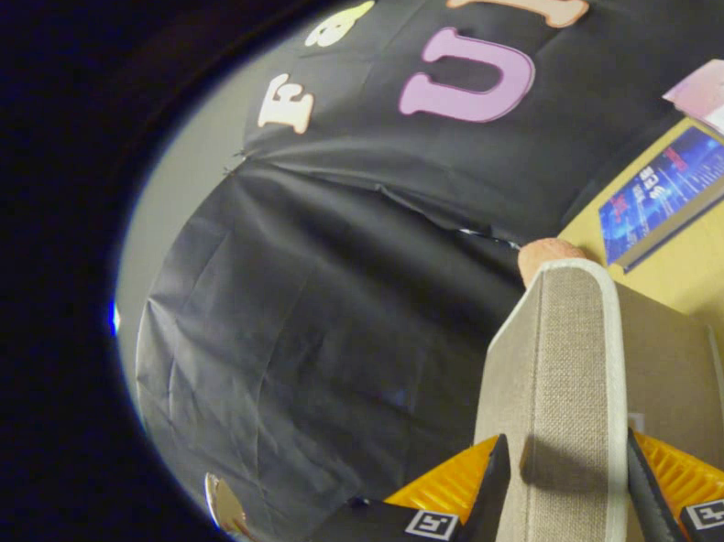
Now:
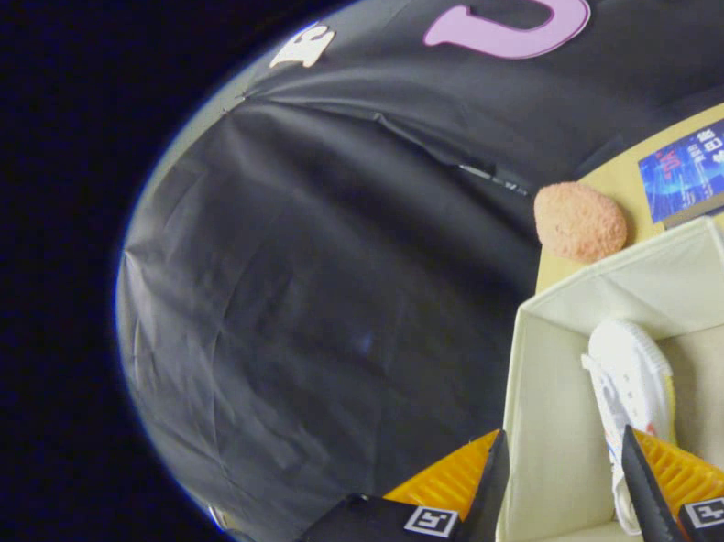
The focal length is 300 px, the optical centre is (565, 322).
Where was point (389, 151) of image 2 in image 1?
[396, 222]
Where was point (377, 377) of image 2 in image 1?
[404, 417]
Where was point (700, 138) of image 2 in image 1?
[642, 177]
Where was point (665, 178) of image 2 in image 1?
[616, 223]
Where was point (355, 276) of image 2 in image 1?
[379, 333]
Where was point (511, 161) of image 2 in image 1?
[504, 222]
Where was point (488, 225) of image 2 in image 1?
[491, 281]
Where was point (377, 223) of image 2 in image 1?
[394, 287]
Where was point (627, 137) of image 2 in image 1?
[595, 186]
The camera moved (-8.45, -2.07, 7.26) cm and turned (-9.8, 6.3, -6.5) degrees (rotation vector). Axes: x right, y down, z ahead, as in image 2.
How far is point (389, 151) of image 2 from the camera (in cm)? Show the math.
Match in image 1: (396, 222)
Lens distortion: too large to triangulate
Depth by eye ≈ 54.3 cm
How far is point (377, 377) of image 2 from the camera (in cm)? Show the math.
Match in image 1: (404, 417)
Lens distortion: too large to triangulate
Depth by eye ≈ 49.6 cm
